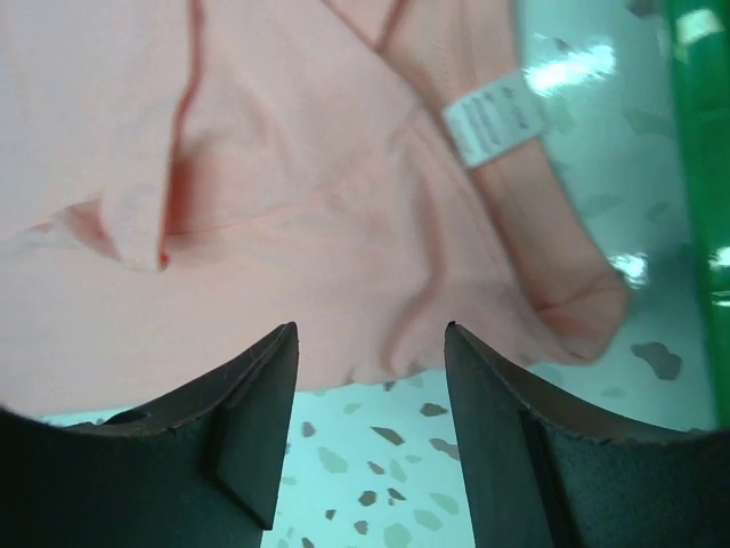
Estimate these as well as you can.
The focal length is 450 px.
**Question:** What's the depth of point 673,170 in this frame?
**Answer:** 155 mm from the camera.

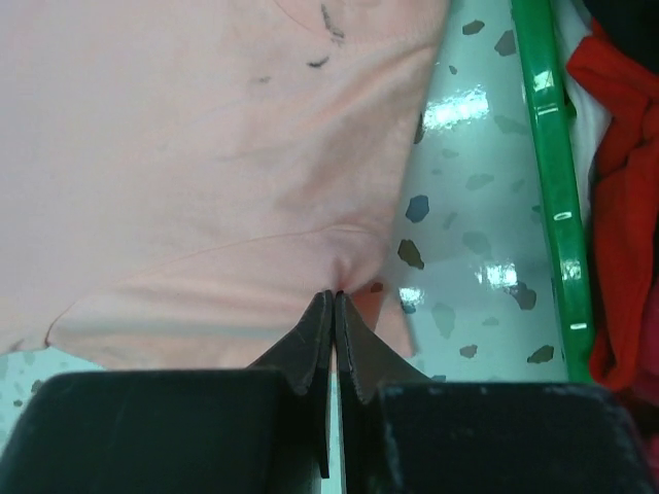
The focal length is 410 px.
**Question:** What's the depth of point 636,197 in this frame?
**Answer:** 132 mm from the camera.

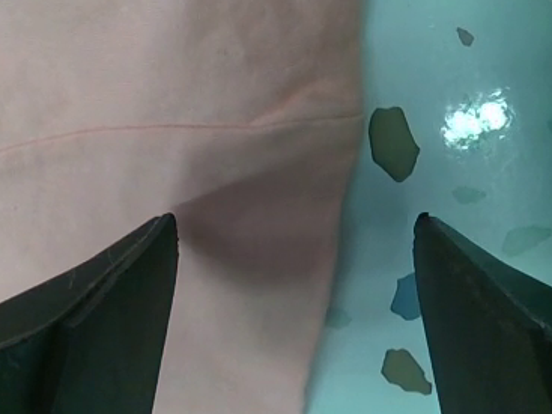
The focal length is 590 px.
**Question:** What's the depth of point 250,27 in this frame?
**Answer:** 146 mm from the camera.

